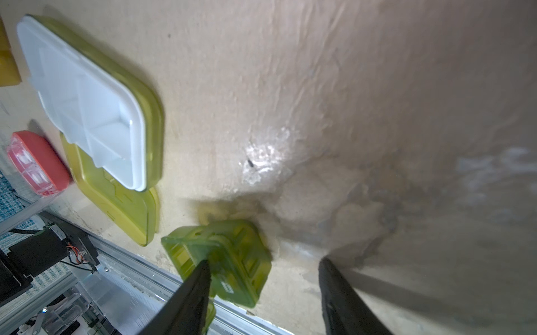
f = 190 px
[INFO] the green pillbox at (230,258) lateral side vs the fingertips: left
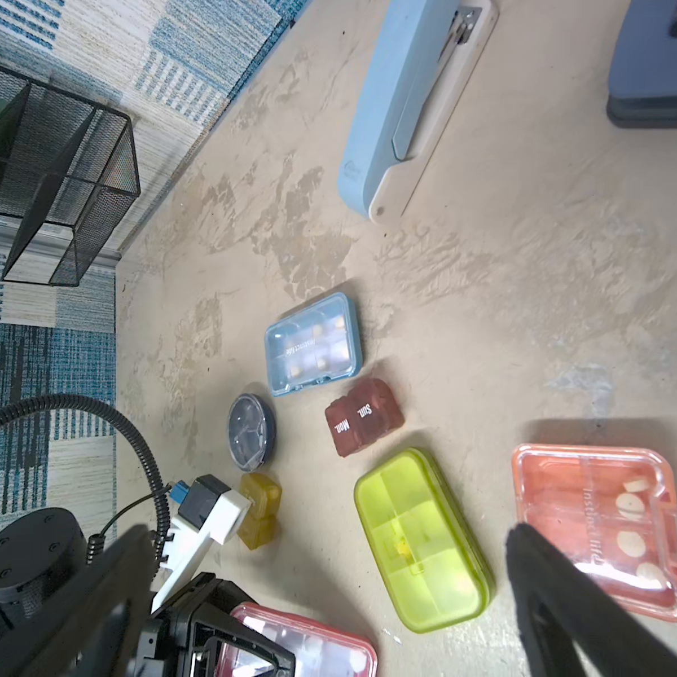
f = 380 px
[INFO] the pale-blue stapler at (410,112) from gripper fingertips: 10.4 in
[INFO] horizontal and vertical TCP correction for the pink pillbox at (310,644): left 0.7 in / down 9.8 in
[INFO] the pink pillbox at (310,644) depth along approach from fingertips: 4.1 in
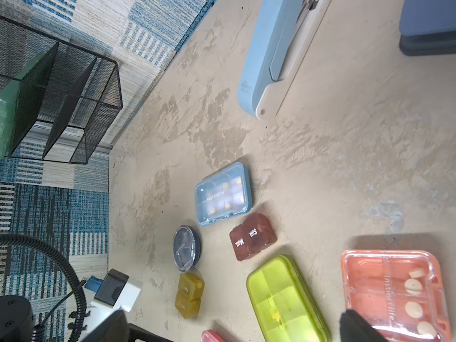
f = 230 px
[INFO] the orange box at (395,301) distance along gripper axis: 2.7 in
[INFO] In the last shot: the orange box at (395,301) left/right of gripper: right
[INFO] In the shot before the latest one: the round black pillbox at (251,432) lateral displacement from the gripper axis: left 3.3 in
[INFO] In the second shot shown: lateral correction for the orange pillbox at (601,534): right 5.3 in
